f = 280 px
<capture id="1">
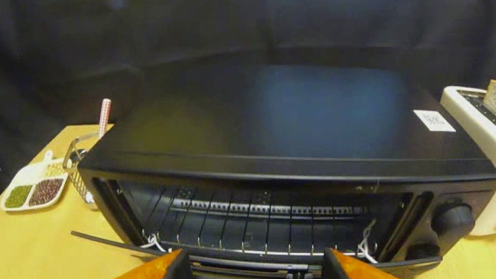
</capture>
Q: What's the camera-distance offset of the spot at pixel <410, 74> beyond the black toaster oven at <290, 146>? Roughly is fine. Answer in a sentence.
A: Along the optical axis, the spot at pixel <410, 74> is offset behind the black toaster oven at <290, 146> by 36 centimetres.
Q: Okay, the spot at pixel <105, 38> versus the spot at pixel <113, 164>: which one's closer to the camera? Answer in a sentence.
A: Weighing the spot at pixel <105, 38> against the spot at pixel <113, 164> for camera distance, the nearer is the spot at pixel <113, 164>.
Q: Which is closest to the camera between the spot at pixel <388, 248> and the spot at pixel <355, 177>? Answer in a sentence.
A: Between the spot at pixel <388, 248> and the spot at pixel <355, 177>, the one closer to the camera is the spot at pixel <355, 177>.
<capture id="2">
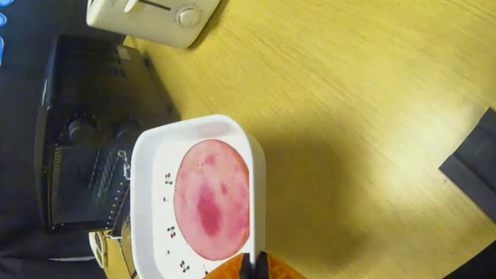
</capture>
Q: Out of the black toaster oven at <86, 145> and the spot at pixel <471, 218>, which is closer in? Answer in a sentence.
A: Depth-wise, of the black toaster oven at <86, 145> and the spot at pixel <471, 218>, the nearer is the spot at pixel <471, 218>.
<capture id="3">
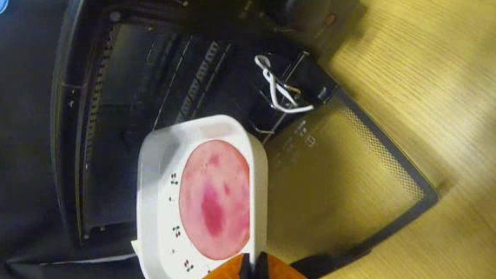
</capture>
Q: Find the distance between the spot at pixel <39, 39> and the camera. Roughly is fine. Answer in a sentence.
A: The camera sees the spot at pixel <39, 39> at a depth of 40 centimetres.
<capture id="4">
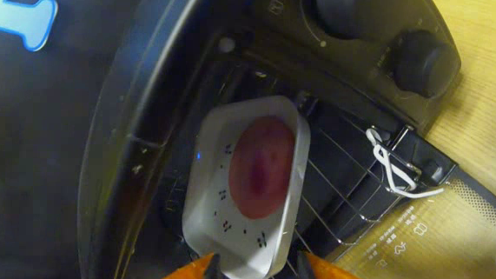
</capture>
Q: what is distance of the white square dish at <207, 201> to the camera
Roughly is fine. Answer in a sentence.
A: Relative to the camera, the white square dish at <207, 201> sits at a depth of 25 centimetres.
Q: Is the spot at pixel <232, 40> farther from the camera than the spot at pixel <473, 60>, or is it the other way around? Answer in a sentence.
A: From the camera's viewpoint, the farther of the spot at pixel <232, 40> and the spot at pixel <473, 60> is the spot at pixel <473, 60>.
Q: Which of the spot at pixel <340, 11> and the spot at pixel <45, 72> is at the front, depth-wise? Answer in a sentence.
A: Between the spot at pixel <340, 11> and the spot at pixel <45, 72>, the lens is nearest to the spot at pixel <340, 11>.
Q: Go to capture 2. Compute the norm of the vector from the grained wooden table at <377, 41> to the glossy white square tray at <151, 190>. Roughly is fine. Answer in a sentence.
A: Taking depth into account, the grained wooden table at <377, 41> and the glossy white square tray at <151, 190> are 24 centimetres apart.
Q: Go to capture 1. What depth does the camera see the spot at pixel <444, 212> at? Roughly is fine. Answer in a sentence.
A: From the lens, the spot at pixel <444, 212> is about 16 centimetres away.
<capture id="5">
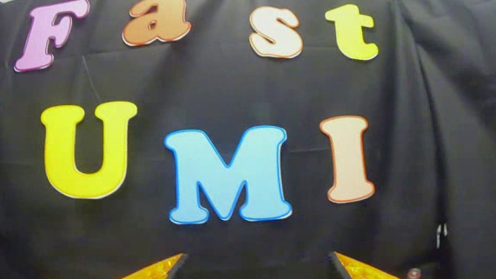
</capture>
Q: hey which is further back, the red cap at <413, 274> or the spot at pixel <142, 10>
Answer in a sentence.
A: Comparing the spot at pixel <142, 10> and the red cap at <413, 274>, the more distant object is the spot at pixel <142, 10>.
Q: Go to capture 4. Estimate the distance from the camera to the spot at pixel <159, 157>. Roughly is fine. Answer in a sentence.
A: The spot at pixel <159, 157> lies at roughly 9 centimetres from the camera.
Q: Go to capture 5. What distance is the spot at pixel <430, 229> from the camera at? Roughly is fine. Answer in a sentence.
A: The camera sees the spot at pixel <430, 229> at a depth of 76 centimetres.
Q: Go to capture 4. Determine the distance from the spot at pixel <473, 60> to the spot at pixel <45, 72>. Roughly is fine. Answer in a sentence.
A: The spot at pixel <473, 60> and the spot at pixel <45, 72> sit about 60 centimetres from each other.
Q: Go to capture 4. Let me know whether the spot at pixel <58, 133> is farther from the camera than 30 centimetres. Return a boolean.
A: true
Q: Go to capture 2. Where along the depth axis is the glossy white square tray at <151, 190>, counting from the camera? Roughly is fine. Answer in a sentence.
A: Seen from the camera, the glossy white square tray at <151, 190> lies at a depth of 24 centimetres.
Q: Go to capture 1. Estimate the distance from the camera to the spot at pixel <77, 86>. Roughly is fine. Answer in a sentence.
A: The spot at pixel <77, 86> has a depth from the camera of 57 centimetres.
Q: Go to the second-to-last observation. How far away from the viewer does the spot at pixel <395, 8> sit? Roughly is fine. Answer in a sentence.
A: The spot at pixel <395, 8> has a depth from the camera of 9 centimetres.
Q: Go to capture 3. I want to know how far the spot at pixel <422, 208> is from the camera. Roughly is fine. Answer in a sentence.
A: Looking through the camera, the spot at pixel <422, 208> is about 13 centimetres away.
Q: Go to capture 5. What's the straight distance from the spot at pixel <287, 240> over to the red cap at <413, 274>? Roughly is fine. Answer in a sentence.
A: As the crow flies, the spot at pixel <287, 240> to the red cap at <413, 274> is 39 centimetres.
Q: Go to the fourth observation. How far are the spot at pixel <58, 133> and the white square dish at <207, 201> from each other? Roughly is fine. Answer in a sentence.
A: The direct distance between the spot at pixel <58, 133> and the white square dish at <207, 201> works out to 39 centimetres.
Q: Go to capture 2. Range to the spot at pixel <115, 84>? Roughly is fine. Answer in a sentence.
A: Relative to the camera, the spot at pixel <115, 84> sits at a depth of 39 centimetres.
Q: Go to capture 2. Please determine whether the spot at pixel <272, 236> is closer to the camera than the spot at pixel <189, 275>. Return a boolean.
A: false
